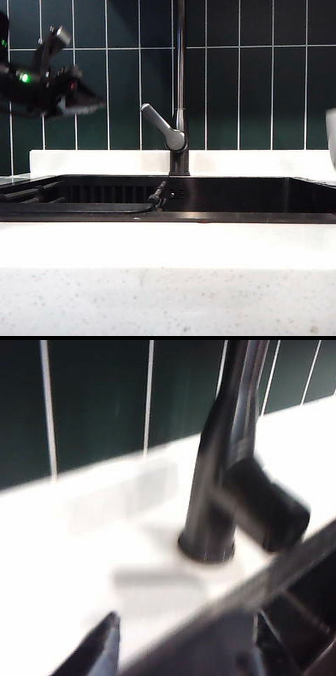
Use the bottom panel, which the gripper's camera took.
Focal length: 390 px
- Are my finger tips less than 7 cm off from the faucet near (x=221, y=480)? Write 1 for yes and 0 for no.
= 0
